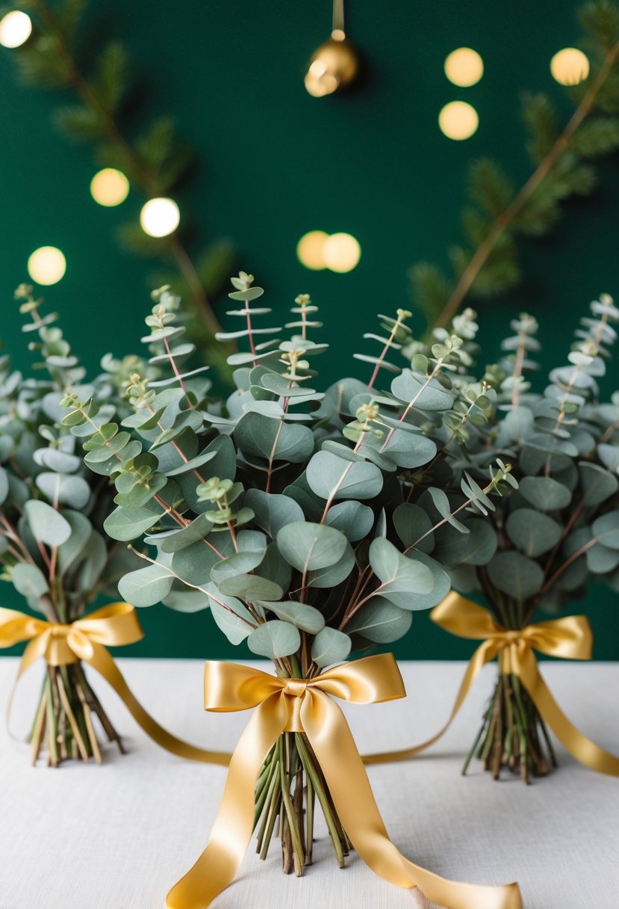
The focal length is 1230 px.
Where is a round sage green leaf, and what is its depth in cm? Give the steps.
Position in the image: (273, 438)
Edges: (234, 429), (313, 448)
Span in the image = sqrt((313 - 234)**2 + (448 - 429)**2) = 81 px
Actual span ~ 5.0 cm
Distance from the camera = focal length * actual span / span in the image = 1230 * 5.0 / 81 = 75.9 cm
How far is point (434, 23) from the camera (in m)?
1.102
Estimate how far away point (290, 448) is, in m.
0.768
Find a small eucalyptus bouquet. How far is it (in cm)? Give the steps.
Position in the image: (281, 508)
Edges: (240, 276), (340, 863)
Span in the image = sqrt((340 - 240)**2 + (863 - 276)**2) = 595 px
Actual span ~ 36.7 cm
Distance from the camera = focal length * actual span / span in the image = 1230 * 36.7 / 595 = 75.9 cm
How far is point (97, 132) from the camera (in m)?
1.108
